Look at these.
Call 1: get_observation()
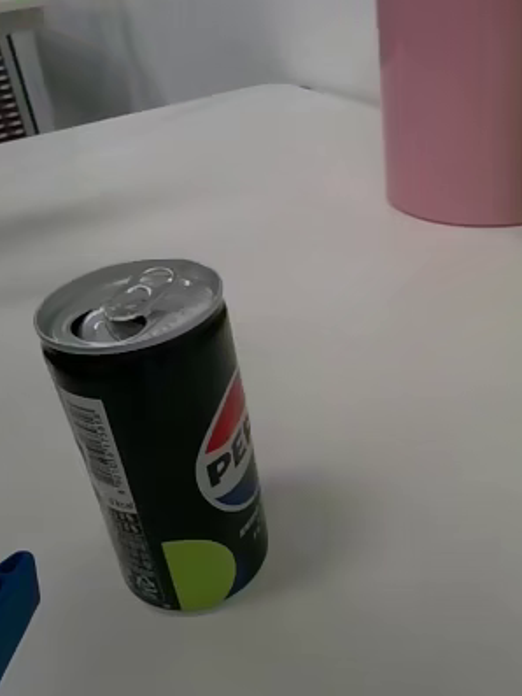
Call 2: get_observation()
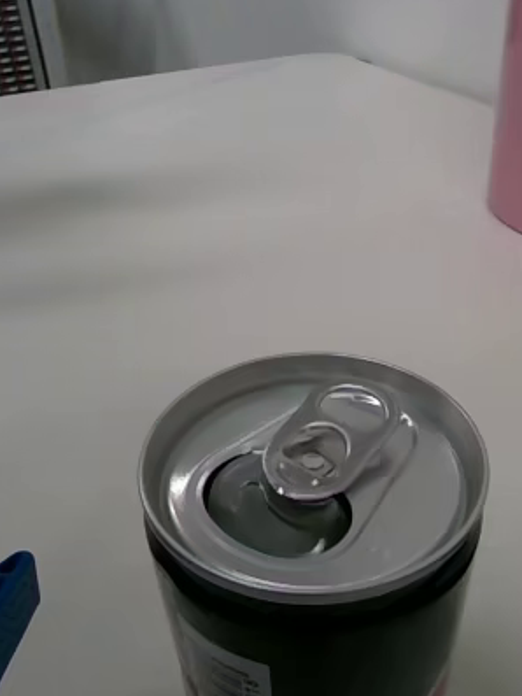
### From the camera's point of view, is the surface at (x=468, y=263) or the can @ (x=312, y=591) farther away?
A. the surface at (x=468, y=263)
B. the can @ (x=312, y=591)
A

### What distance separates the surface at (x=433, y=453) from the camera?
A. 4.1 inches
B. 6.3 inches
A

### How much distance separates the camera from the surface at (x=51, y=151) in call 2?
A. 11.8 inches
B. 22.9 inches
B

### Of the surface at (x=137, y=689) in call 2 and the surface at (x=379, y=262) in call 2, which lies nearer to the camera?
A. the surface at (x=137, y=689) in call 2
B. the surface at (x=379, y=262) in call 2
A

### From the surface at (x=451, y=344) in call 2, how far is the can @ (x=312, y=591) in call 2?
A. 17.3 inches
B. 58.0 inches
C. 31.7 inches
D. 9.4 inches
D

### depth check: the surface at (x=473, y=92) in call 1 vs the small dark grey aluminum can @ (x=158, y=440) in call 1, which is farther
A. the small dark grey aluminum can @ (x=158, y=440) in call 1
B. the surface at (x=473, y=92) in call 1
B

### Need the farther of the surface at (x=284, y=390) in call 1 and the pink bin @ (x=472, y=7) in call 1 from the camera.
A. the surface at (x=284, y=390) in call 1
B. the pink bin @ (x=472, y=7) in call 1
B

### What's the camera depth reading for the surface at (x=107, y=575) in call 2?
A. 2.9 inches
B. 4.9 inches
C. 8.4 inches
C

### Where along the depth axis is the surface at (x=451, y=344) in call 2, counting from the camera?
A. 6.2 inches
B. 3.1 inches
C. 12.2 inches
C

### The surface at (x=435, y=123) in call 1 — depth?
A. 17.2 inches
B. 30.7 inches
A

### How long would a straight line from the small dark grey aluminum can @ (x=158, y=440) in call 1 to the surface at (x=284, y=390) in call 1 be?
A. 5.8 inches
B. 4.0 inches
A

